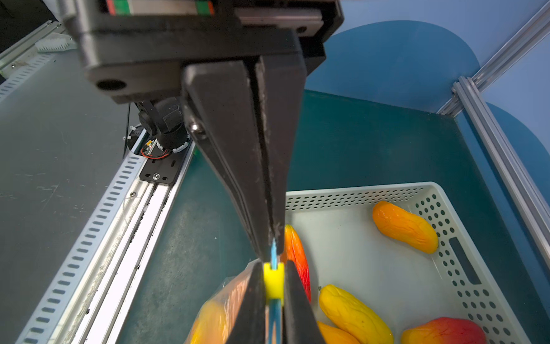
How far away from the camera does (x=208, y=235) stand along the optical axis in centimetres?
40.0

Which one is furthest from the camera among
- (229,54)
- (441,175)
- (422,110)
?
(422,110)

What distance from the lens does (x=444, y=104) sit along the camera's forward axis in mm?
671

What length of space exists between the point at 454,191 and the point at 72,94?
987 mm

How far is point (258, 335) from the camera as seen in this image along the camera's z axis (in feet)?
0.214

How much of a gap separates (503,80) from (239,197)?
0.807m

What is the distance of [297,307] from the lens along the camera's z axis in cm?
7.3

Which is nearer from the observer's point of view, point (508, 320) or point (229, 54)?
point (229, 54)

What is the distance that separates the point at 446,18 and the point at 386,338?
63.3 cm

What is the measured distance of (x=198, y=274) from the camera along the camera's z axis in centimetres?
36.9

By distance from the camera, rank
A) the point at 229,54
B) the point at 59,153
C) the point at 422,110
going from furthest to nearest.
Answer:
the point at 422,110, the point at 59,153, the point at 229,54

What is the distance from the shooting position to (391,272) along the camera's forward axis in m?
0.409

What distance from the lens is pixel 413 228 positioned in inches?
16.11

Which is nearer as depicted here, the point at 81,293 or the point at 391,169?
the point at 81,293

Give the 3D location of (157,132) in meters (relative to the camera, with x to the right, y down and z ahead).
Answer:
(-0.222, -0.070, 0.383)

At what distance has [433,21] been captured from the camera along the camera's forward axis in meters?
0.487

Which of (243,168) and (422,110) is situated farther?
(422,110)

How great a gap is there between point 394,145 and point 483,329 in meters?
0.370

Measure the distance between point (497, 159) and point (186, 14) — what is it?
727 mm

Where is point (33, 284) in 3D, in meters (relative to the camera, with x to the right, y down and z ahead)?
(-0.379, 0.163, 0.331)

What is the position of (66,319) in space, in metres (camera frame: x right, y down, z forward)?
(-0.311, 0.204, 0.318)

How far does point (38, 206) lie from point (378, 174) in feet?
2.319

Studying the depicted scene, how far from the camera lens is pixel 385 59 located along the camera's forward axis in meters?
0.567
